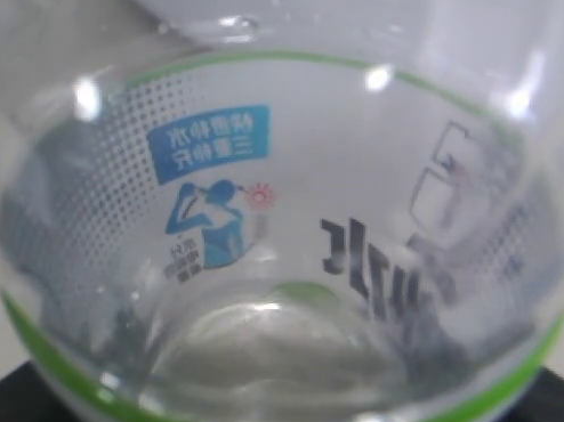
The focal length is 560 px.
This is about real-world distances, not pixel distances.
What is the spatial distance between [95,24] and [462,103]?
0.20 meters

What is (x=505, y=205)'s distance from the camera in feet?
0.84

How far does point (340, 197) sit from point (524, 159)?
89mm

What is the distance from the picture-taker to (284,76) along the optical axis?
28.5cm

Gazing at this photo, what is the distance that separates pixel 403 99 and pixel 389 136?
2.3 cm

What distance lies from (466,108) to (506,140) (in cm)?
2.5

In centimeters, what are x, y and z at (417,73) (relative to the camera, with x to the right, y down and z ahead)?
(7.0, -7.2, 29.0)

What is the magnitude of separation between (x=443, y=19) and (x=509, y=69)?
4.5cm

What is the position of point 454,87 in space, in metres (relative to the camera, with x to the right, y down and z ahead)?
(0.089, -0.064, 0.287)

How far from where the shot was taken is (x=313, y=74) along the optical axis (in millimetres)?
287

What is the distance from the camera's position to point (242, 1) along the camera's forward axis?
311 mm

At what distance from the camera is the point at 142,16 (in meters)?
0.31

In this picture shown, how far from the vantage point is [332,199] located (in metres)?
0.26

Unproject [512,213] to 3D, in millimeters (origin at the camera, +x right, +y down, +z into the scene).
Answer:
(103, 1, 256)

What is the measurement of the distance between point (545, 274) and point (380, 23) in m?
0.16

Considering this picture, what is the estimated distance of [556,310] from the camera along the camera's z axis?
0.734 feet

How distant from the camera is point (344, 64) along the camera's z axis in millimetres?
291

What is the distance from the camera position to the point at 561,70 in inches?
11.40
